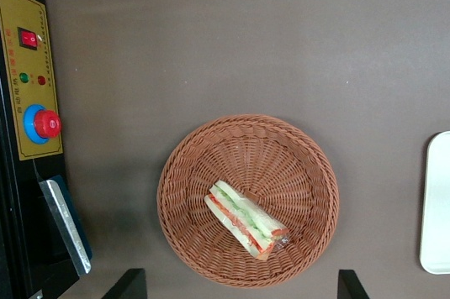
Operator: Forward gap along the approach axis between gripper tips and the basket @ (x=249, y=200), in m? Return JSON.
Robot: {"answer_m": 0.359}
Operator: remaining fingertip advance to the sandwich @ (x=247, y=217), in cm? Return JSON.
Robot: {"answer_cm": 32.1}
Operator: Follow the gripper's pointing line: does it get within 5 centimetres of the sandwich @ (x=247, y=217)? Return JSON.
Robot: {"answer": false}
